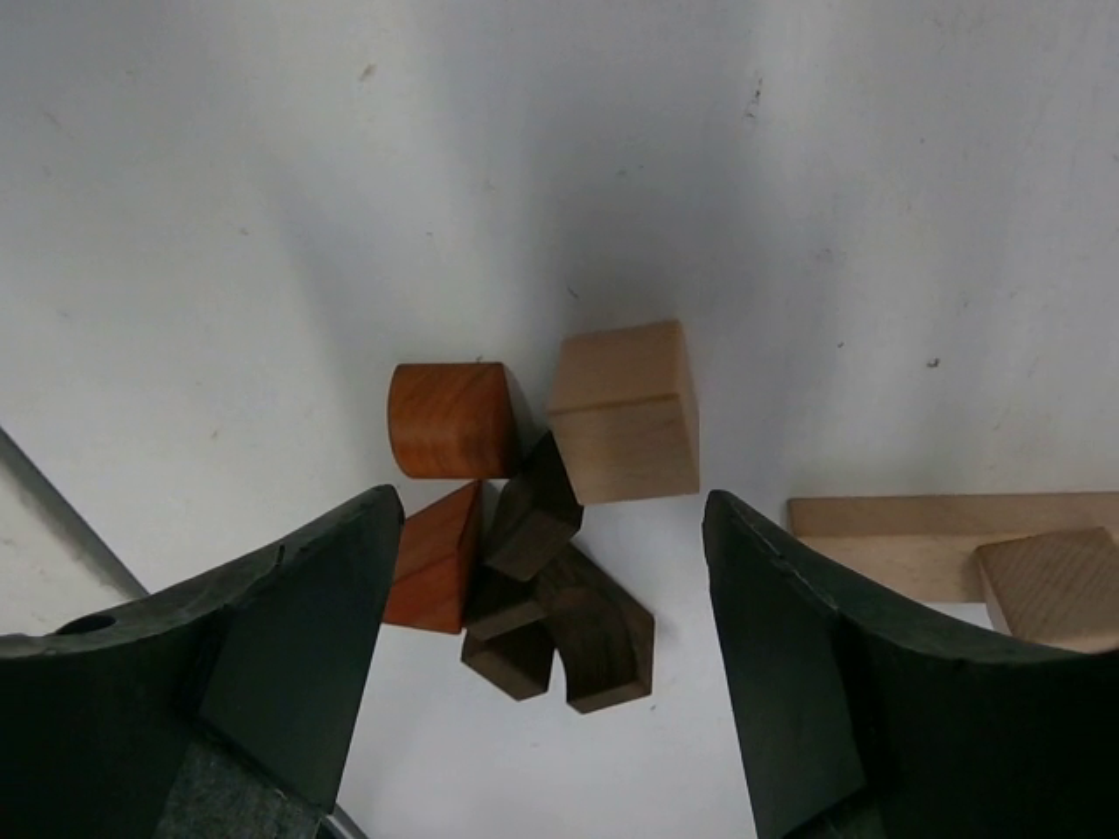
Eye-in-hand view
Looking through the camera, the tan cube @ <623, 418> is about 147 mm away.
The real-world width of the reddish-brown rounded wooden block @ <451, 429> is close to 32 mm.
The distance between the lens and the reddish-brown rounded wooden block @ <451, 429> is 175 mm.
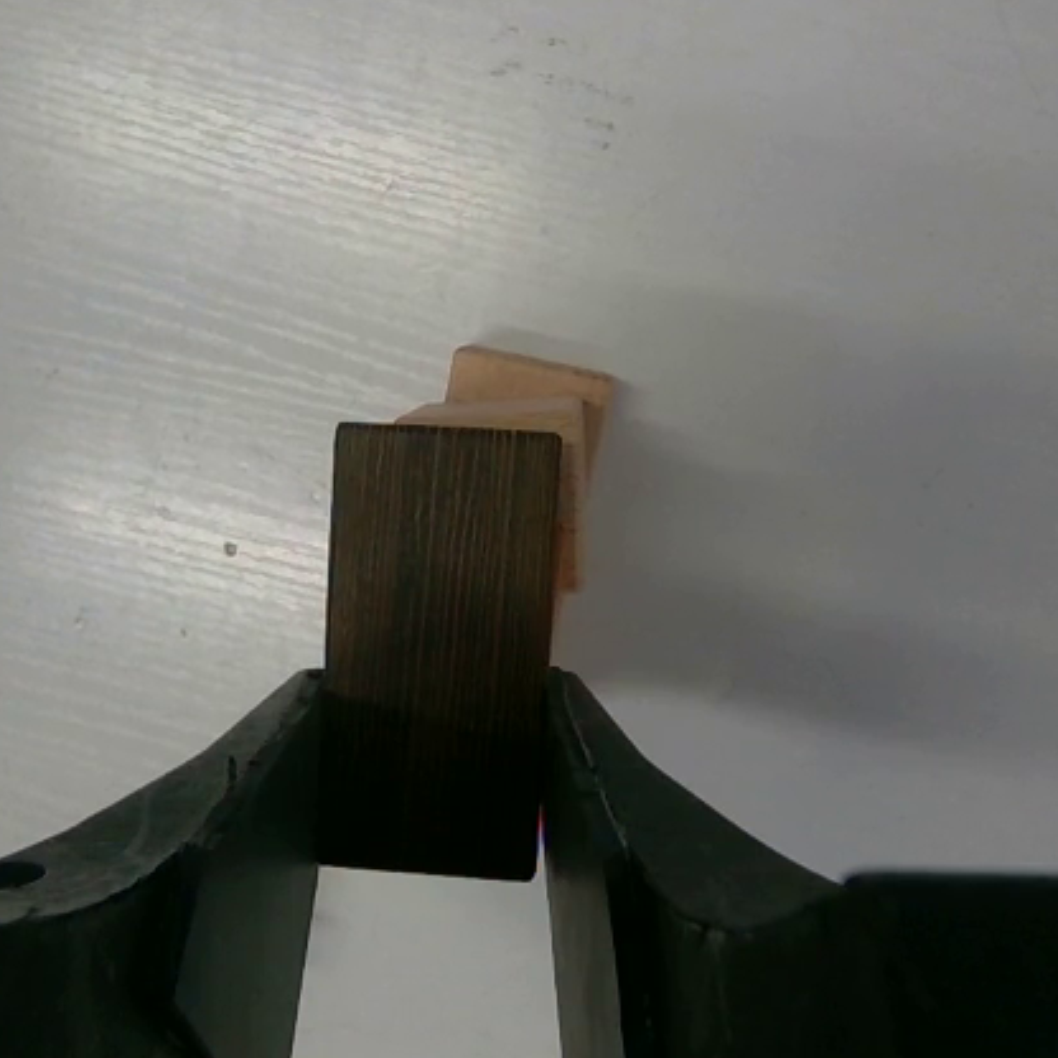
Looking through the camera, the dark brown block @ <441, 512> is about 130 mm away.
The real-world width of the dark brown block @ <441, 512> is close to 29 mm.
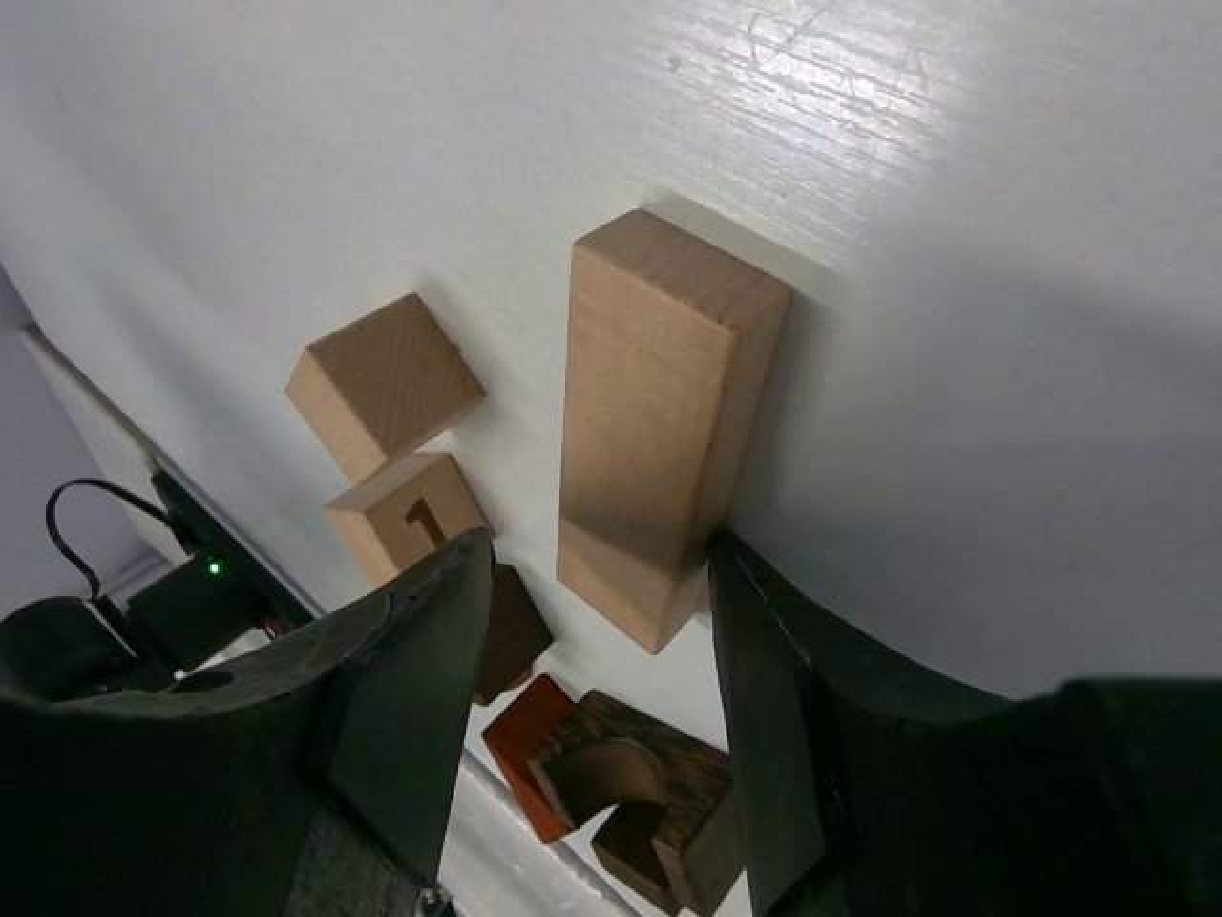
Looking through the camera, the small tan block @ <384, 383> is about 164 mm away.
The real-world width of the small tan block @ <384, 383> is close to 38 mm.
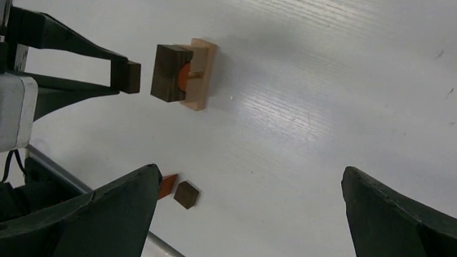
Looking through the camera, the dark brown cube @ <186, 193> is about 467 mm away.
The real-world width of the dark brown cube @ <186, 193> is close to 35 mm.
